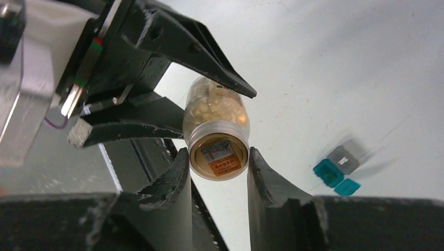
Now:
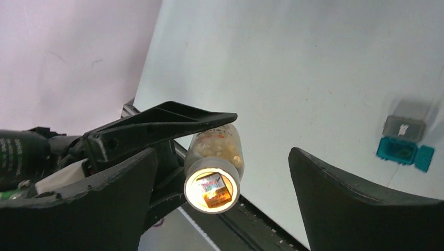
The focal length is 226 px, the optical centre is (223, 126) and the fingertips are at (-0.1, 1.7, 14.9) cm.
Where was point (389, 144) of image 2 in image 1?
[324, 166]
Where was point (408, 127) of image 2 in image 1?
[347, 161]
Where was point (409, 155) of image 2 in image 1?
[332, 180]
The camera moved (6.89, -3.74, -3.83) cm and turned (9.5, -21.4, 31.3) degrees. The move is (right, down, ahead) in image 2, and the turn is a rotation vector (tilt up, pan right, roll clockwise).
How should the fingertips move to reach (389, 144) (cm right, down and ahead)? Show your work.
Same point in image 1: (324, 166)
Lens distortion: small
Without the rotation = (324, 166) rotated by (-9.5, 21.4, -31.3) degrees = (475, 115)
Shift in x = 475 - 389 = 86 px
Pixels from centre = 475 - 223 = 252 px
Depth = (focal length * move right - pixels from centre * move ahead) / shift = (226 * 6.89 - 252 * (-3.83)) / 86 = (1557.14 - (-965.16)) / 86 = 2522.3 / 86 = 29.3 cm
Right of the camera ≈ 21.8 cm
Down from the camera ≈ 2.4 cm
From the fingertips = (right, down, depth) - fingertips = (21.8, 2.4, 29.3) - (-0.1, 1.7, 14.9) = (21.9, 0.7, 14.4) cm
Between the fingers? no
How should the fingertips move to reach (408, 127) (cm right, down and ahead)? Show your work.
Same point in image 1: (347, 161)
Lens distortion: small
Without the rotation = (347, 161) rotated by (-9.5, 21.4, -31.3) degrees = (506, 92)
Shift in x = 506 - 408 = 98 px
Pixels from centre = 506 - 223 = 283 px
Depth = (focal length * move right - pixels from centre * move ahead) / shift = (226 * 6.89 - 283 * (-3.83)) / 98 = (1557.14 - (-1083.89)) / 98 = 2641.03 / 98 = 26.9 cm
Right of the camera ≈ 22.3 cm
Down from the camera ≈ 0.2 cm
From the fingertips = (right, down, depth) - fingertips = (22.3, 0.2, 26.9) - (-0.1, 1.7, 14.9) = (22.4, -1.5, 12.0) cm
Between the fingers? no
